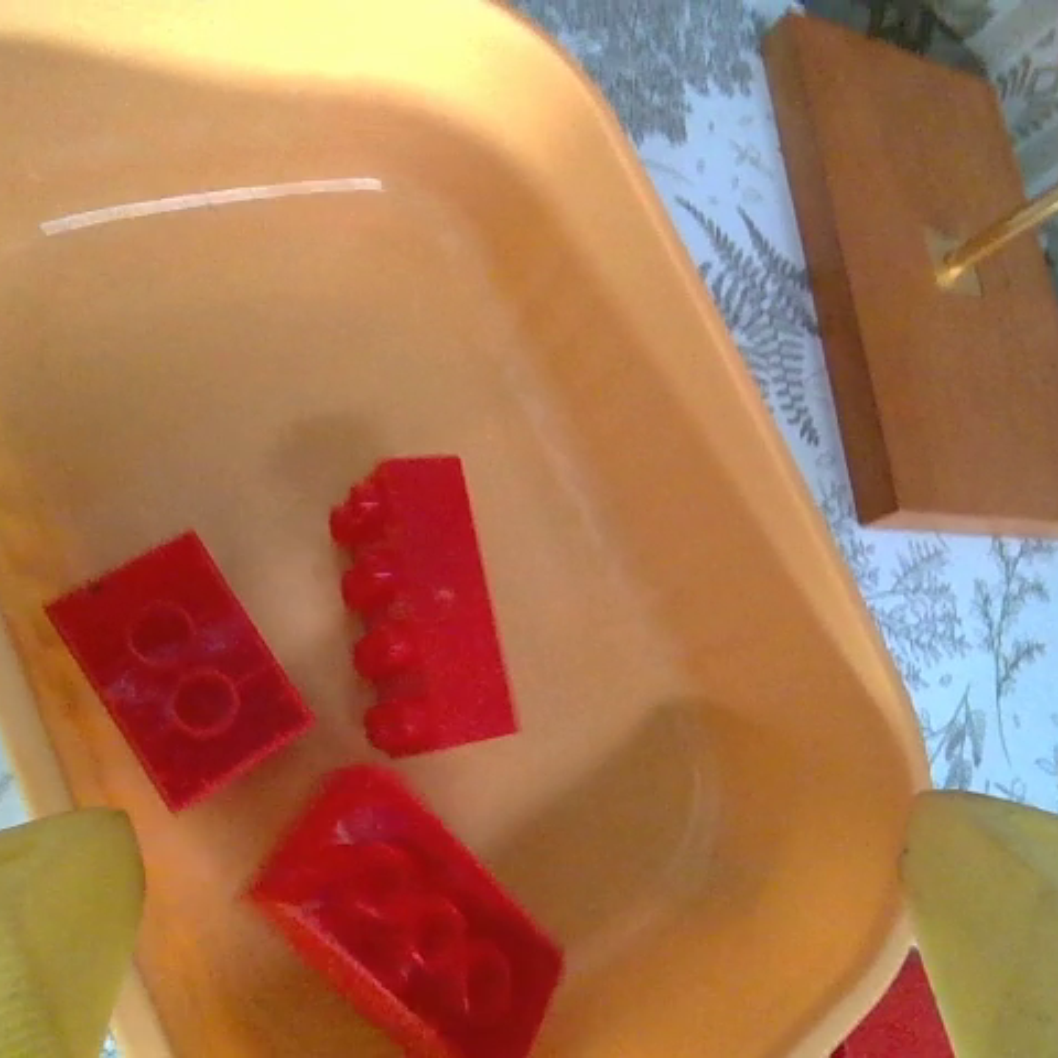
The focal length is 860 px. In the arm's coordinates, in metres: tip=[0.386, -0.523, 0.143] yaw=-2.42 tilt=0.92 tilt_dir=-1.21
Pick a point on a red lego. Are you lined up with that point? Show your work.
Red lego: at (175, 660)
Going straight down, the gripper lands at: (340, 860)
Offset right in the image ≈ -0.034 m
Offset up in the image ≈ 0.037 m
Image right, in the arm's axes = (cos(yaw), sin(yaw)) = (cos(-2.42), sin(-2.42)) = (-0.751, -0.661)
Image up, in the arm's axes = (-sin(yaw), cos(yaw)) = (0.661, -0.751)
Move = offset right × image right + offset up × image up = -0.034 × (-0.751, -0.661) + 0.037 × (0.661, -0.751) = (0.050, -0.005) m
New position = tip + move = (0.386, -0.523) + (0.050, -0.005) = (0.436, -0.528) m
Length of the move = √(0.050² + (-0.005)²) = 0.050 m
Lined up (within 0.02 m)? 0.050 ≥ 0.02, so no
